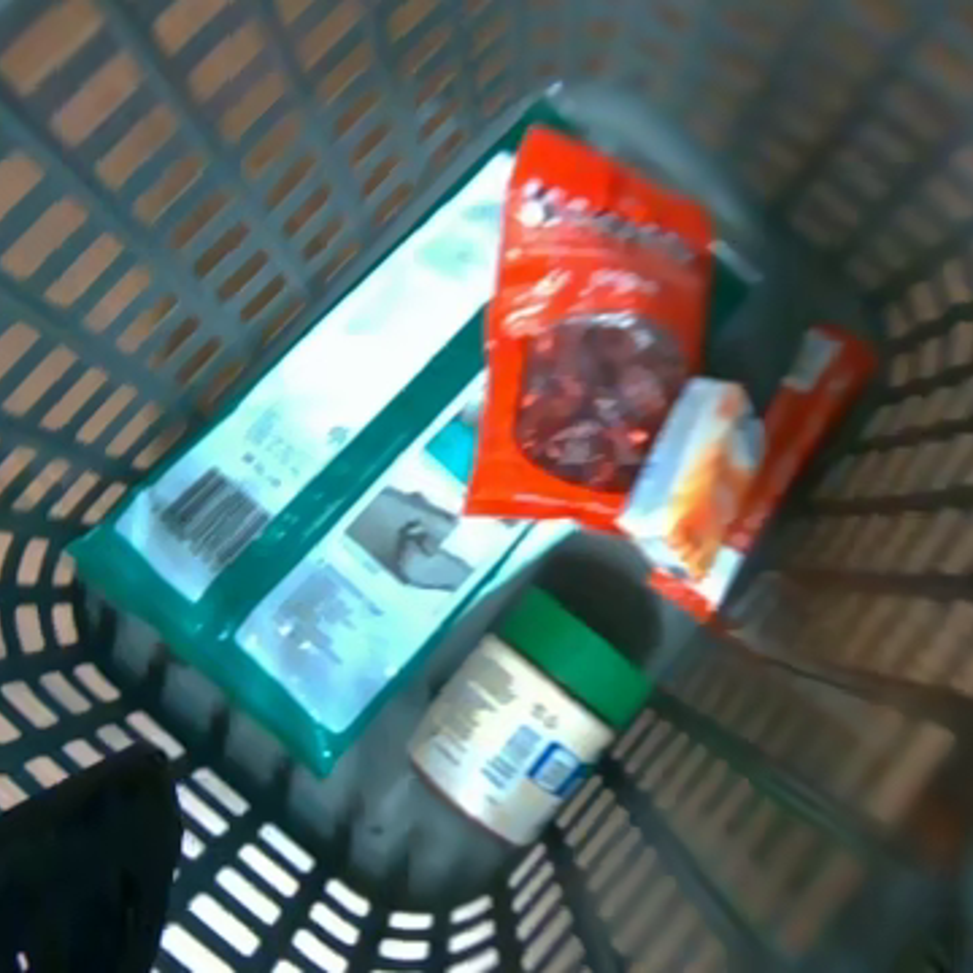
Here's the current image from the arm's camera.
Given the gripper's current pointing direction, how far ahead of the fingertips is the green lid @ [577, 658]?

206 mm

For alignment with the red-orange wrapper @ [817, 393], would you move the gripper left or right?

right

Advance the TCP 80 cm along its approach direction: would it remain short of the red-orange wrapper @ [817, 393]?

no

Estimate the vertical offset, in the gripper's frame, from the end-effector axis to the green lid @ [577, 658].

down: 137 mm

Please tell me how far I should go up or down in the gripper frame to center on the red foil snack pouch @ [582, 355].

down: 41 mm

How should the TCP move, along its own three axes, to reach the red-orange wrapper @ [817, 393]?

right: 111 mm; down: 72 mm; forward: 326 mm

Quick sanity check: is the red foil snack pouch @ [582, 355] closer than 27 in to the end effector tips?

yes

